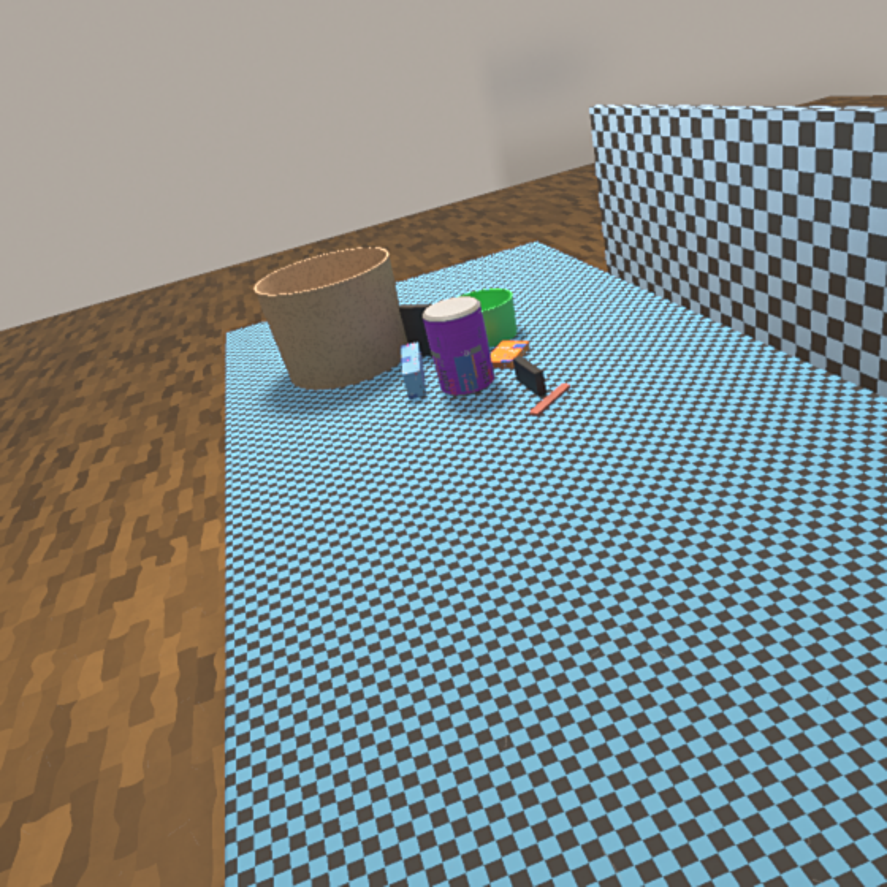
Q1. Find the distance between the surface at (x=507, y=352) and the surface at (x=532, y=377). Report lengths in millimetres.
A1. 130 mm.

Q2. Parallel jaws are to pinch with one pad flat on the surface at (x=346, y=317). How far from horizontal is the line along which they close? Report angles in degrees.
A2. 2°.

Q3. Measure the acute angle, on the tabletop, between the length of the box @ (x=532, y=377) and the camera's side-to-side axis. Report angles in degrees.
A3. 70°.

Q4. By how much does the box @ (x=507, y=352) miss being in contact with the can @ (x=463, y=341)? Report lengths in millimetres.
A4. 13 mm.

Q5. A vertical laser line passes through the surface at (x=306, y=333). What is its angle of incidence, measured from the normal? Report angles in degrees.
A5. 87°.

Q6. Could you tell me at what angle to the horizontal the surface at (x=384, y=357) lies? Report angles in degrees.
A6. 87°.

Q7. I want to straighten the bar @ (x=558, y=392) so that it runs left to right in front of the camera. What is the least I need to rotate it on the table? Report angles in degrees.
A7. 52°.

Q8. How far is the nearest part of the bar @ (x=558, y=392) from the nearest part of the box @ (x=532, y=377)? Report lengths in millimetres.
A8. 9 mm.

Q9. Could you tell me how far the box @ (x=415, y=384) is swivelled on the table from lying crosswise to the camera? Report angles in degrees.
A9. 87°.

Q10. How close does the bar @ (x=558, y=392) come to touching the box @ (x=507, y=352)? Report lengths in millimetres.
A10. 102 mm.

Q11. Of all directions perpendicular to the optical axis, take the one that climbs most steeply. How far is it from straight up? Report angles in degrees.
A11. 28°.

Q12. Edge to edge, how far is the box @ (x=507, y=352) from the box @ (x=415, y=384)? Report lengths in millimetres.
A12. 85 mm.

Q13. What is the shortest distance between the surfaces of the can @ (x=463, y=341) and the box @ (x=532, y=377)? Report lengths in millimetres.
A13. 29 mm.

